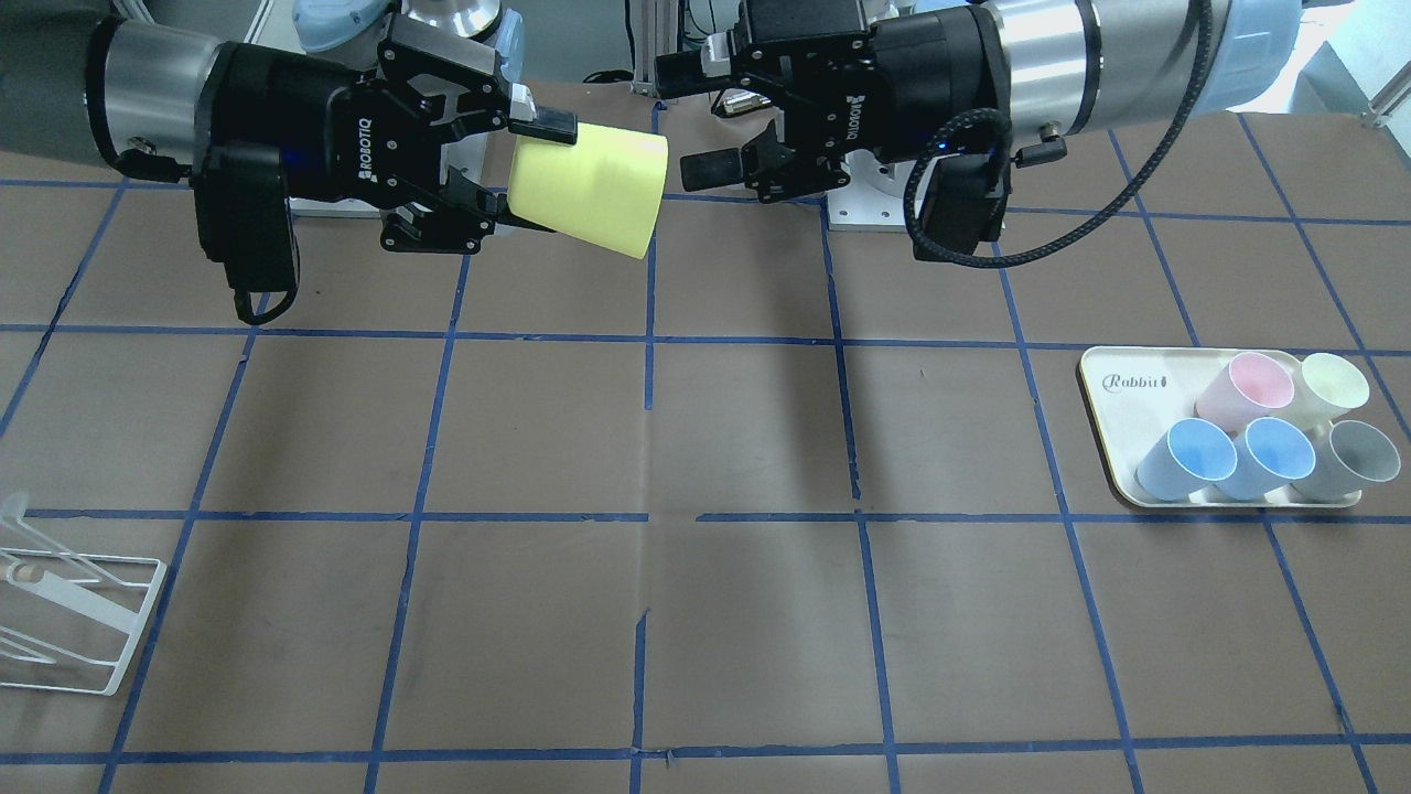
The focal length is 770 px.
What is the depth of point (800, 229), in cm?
107.4
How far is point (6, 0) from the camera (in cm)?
34.8
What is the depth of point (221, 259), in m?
0.38
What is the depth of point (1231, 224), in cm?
111.5
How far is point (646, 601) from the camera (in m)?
0.80
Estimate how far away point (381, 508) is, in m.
0.84
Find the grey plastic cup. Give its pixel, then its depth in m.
(1348, 457), 0.881 m
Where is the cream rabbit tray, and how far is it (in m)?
(1134, 395), 0.954 m
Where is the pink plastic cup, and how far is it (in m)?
(1251, 387), 0.920 m
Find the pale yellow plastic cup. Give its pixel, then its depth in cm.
(1325, 386), 92.2 cm
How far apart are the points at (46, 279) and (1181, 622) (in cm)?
141.1
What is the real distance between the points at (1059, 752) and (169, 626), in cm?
89.2
